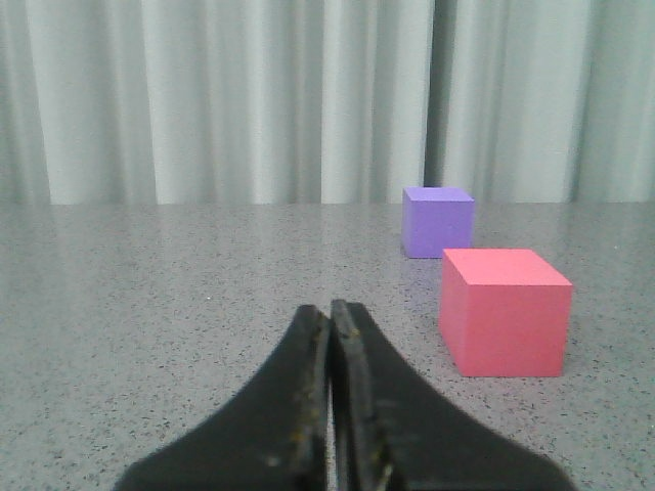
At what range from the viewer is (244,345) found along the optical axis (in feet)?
1.099

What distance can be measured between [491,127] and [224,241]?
16.87 inches

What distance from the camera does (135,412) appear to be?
269mm

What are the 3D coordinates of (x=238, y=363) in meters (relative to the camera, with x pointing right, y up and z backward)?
(-0.056, -0.088, -0.313)

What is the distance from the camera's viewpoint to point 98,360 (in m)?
0.318

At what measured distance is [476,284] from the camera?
286mm

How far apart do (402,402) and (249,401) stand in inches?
0.86

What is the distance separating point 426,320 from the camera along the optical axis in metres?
0.370

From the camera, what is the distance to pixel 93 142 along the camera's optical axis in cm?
70.2

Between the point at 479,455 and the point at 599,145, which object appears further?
the point at 599,145

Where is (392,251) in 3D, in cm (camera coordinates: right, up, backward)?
(6.6, -2.9, -51.6)

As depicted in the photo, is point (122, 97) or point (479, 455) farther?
point (122, 97)

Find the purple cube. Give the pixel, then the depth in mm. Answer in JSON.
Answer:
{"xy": [437, 221], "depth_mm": 484}

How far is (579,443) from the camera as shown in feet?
0.816

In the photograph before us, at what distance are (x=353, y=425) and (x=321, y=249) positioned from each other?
44.4 centimetres

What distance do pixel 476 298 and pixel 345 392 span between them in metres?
0.214

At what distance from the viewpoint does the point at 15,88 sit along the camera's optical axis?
67.6 centimetres

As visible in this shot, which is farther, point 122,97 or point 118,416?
point 122,97

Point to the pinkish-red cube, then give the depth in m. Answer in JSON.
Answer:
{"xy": [504, 311], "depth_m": 0.290}
